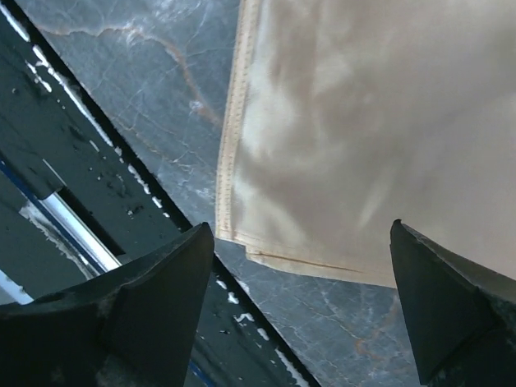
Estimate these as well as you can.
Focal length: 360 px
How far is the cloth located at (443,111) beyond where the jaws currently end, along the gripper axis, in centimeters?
5.2

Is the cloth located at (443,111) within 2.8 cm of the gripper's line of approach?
No

